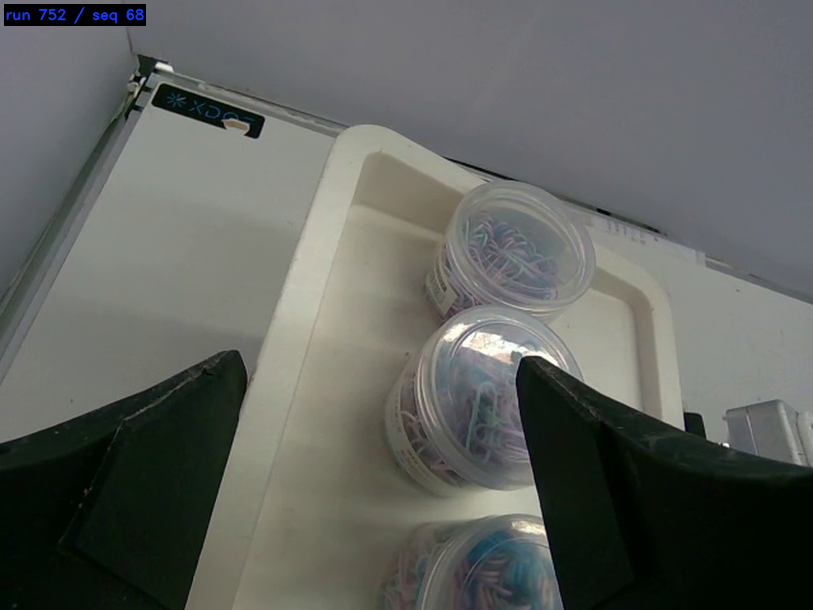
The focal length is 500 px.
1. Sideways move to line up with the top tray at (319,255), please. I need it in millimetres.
23 mm left, more or less.
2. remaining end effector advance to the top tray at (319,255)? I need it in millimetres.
Around 47 mm forward.
